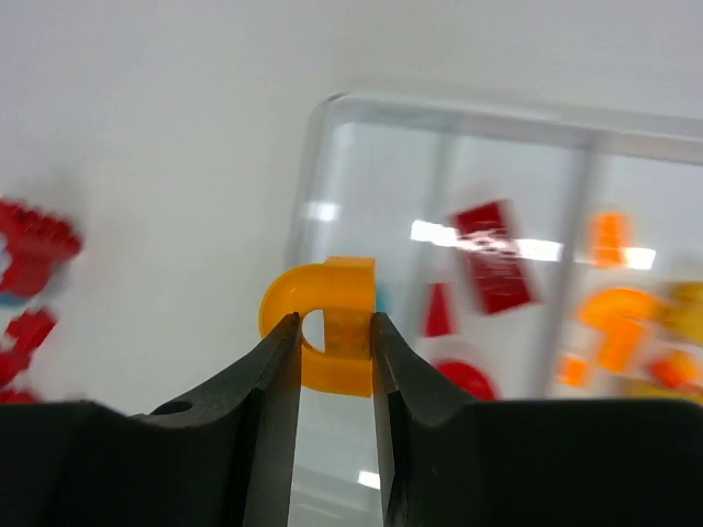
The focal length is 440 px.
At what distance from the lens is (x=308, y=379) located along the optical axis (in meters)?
0.148

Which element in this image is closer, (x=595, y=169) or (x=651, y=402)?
(x=651, y=402)

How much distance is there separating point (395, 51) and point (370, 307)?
0.713 feet

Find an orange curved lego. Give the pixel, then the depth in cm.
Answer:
(330, 290), 13.8 cm

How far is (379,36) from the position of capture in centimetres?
28.9

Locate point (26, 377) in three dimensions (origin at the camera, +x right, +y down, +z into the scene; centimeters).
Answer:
(-27.6, 9.3, 36.2)

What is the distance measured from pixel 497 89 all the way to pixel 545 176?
0.064m

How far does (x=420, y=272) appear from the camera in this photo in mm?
280

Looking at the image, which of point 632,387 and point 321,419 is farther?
point 321,419

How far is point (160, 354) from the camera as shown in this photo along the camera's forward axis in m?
0.333

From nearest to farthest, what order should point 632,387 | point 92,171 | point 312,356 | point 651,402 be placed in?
point 651,402 < point 312,356 < point 632,387 < point 92,171

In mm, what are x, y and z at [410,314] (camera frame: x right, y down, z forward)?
(37, 31, 282)

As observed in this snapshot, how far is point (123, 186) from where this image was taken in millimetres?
337

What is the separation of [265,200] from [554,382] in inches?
8.85

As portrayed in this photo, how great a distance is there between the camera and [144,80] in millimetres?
331

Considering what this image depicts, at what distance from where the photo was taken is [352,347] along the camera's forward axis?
0.143m

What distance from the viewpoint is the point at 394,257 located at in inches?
11.18

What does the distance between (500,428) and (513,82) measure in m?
0.285
